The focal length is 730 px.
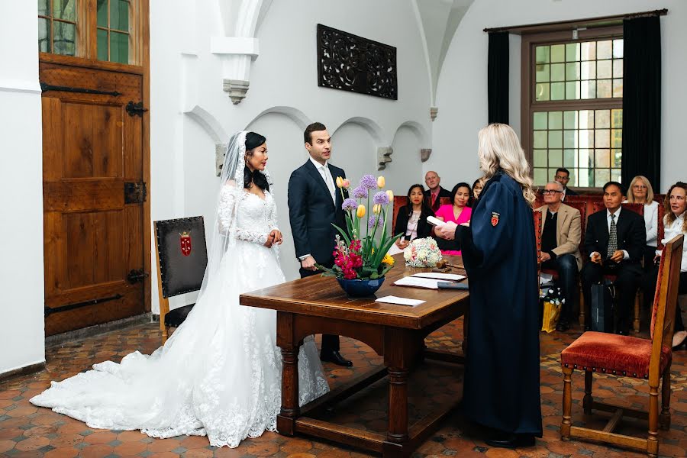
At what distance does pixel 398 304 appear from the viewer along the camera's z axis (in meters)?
3.57

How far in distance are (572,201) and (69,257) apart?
15.5 ft

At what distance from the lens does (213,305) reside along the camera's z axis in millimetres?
4312

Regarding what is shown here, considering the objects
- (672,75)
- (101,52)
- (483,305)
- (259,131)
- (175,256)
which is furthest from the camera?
(672,75)

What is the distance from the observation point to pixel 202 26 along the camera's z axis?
6480 millimetres

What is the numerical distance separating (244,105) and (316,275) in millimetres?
2976

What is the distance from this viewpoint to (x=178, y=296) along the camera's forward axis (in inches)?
257

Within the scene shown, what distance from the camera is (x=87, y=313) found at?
6062mm

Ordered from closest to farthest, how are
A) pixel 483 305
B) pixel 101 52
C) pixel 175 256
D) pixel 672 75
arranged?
1. pixel 483 305
2. pixel 175 256
3. pixel 101 52
4. pixel 672 75

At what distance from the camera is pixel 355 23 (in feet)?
28.5

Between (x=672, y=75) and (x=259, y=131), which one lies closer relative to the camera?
(x=259, y=131)

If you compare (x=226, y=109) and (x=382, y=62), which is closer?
(x=226, y=109)

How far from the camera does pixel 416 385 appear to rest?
488cm

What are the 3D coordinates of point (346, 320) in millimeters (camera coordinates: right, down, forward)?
(17, 450, 3596)

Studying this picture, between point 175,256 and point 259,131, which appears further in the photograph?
point 259,131

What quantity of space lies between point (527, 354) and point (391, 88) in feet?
20.9

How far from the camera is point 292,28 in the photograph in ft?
24.9

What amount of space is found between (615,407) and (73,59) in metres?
4.74

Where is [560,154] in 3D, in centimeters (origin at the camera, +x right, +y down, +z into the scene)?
(309, -106, 1037)

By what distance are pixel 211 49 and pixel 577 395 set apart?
13.9 feet

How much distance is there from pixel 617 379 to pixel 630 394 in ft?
1.06

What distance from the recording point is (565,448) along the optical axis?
3.76 metres

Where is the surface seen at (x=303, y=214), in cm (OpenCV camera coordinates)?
(-28, -10, 504)
